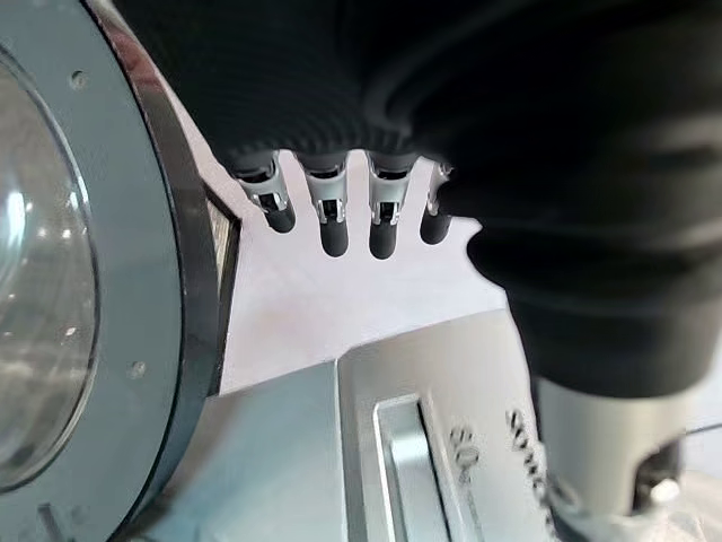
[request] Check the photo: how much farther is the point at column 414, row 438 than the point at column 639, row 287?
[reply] 16.2 cm more distance.
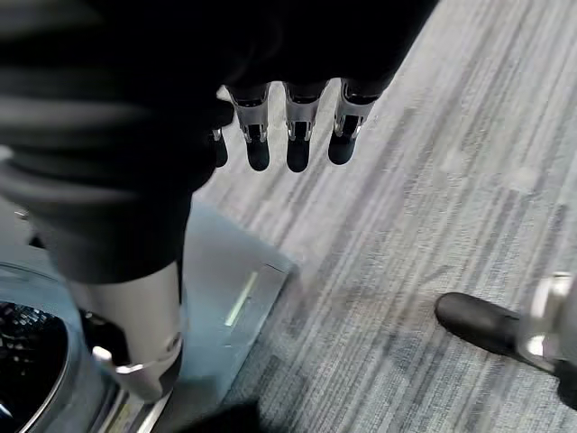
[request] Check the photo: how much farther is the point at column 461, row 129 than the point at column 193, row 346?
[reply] 19.2 cm more distance.
